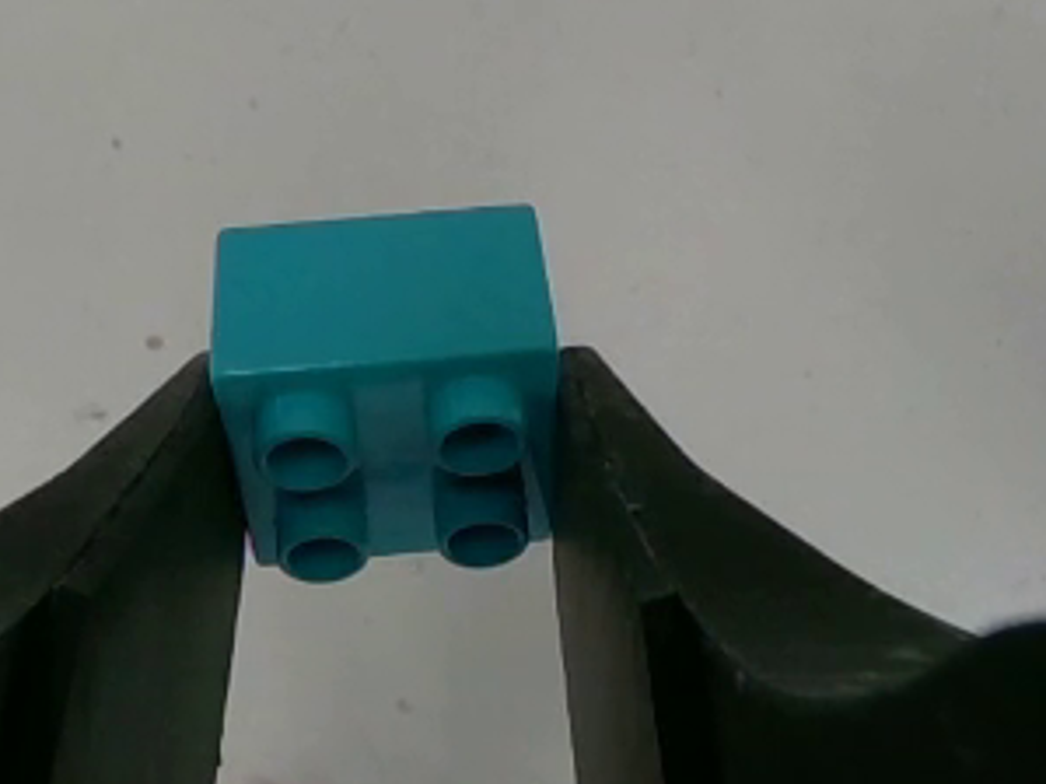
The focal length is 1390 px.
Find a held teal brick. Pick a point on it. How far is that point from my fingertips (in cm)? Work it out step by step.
Where the fingertips would meet: at (402, 381), depth ≈ 14.9 cm
Held teal brick: at (383, 309), depth ≈ 13.0 cm
Forward = object depth - fingertip depth = 13.0 - 14.9 = -1.9 cm
Right of the fingertips ≈ -0.1 cm
Down from the fingertips ≈ -0.9 cm
Total distance = √(forward² + right² + down²) = √((-1.9)² + (-0.1)² + (-0.9)²) = 2.1 cm
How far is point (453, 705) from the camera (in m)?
0.344
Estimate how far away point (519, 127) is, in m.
0.396
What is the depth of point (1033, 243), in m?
0.338
